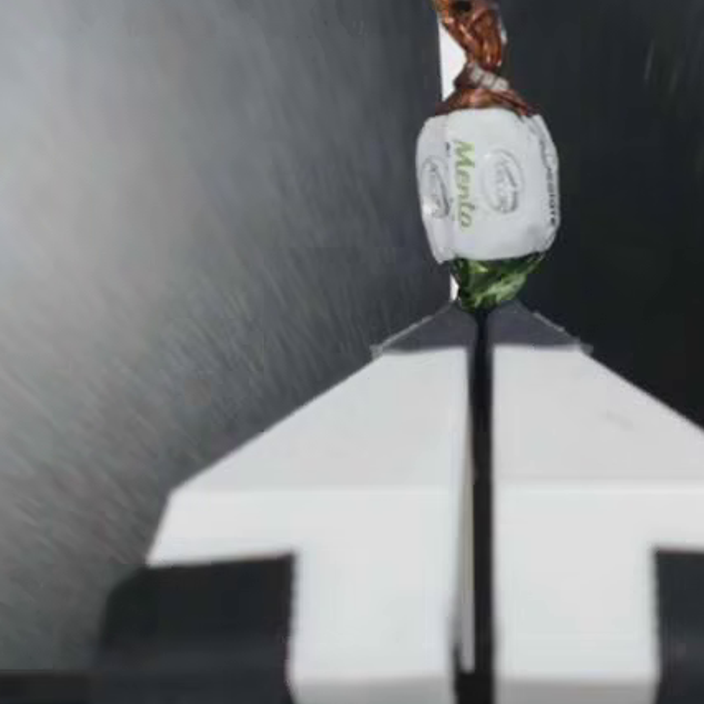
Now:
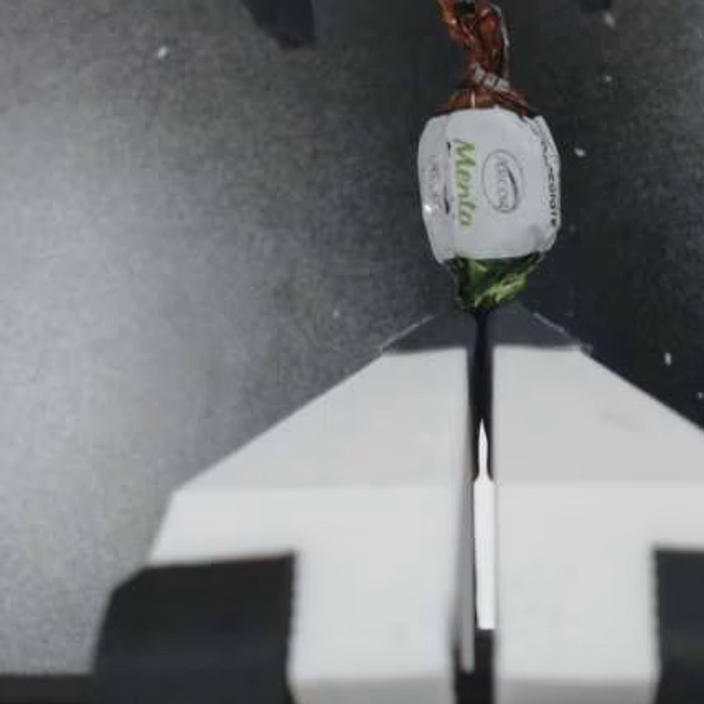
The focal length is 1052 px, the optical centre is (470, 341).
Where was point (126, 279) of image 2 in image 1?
out of view
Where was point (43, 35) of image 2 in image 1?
out of view
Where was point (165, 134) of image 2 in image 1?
out of view
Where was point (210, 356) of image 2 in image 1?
out of view
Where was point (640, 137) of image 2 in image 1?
out of view
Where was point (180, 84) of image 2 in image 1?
out of view
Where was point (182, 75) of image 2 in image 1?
out of view
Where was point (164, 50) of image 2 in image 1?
out of view
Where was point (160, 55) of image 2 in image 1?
out of view
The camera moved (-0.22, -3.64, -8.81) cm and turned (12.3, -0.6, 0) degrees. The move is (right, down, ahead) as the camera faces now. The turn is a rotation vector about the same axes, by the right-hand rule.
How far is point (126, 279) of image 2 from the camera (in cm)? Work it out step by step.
Match in image 1: out of view, so can't triangulate
Depth ≈ 34.0 cm
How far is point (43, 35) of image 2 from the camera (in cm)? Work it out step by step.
Match in image 1: out of view, so can't triangulate
Depth ≈ 35.5 cm
